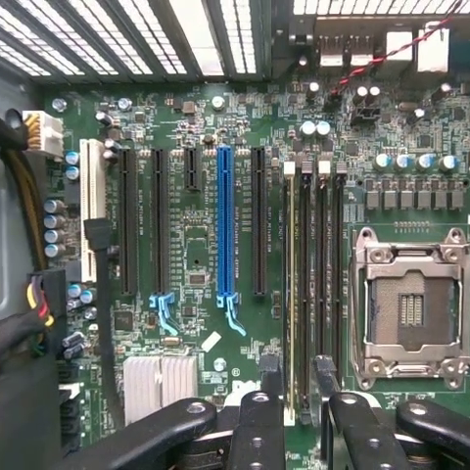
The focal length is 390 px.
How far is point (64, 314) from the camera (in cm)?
24.0
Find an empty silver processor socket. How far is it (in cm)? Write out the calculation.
Location: (410, 308)
Opposite edges: (410, 242), (412, 377)
Size in pixels = √((412 - 410)² + (377 - 242)²) = 135 px
True size ≈ 8.4 cm
Distance = focal length × true size / size in pixels = 390 × 8.4 / 135 = 24.3 cm
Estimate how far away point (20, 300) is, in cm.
22.8
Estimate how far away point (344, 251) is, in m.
0.241
